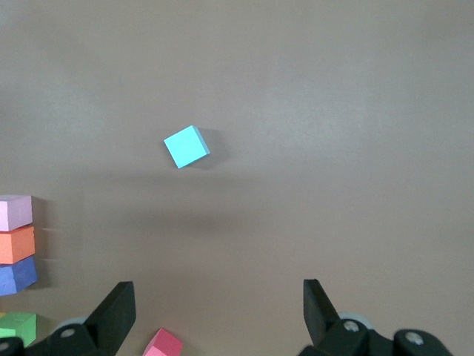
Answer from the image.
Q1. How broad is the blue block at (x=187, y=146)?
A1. roughly 63 mm

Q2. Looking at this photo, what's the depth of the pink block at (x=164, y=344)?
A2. roughly 597 mm

